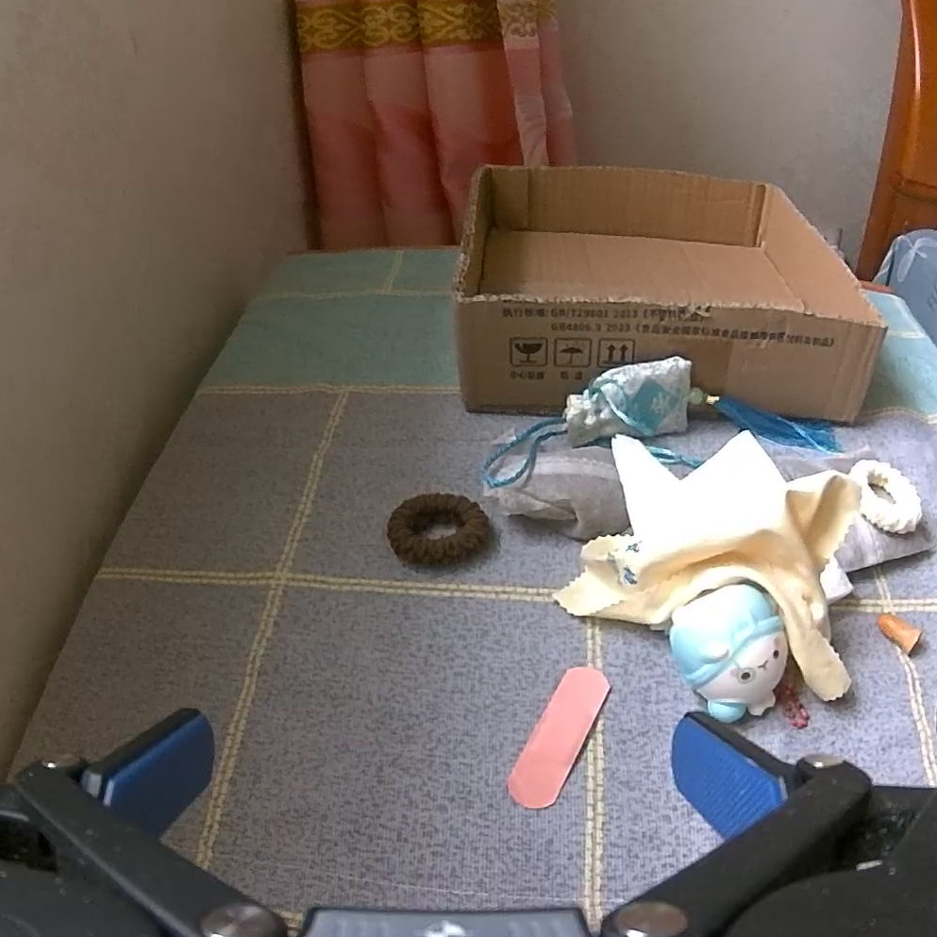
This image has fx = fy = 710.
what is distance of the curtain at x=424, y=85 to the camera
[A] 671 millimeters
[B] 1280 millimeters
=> [A]
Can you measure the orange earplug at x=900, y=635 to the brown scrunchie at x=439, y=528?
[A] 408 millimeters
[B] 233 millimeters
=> [B]
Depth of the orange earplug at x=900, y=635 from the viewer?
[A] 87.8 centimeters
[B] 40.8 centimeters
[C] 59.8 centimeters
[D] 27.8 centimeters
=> [D]
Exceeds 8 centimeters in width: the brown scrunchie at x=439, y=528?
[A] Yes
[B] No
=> [B]
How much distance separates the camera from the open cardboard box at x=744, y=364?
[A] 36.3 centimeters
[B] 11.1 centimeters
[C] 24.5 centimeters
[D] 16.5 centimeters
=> [A]
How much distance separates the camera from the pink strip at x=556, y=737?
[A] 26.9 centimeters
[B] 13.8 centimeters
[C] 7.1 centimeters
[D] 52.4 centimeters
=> [A]
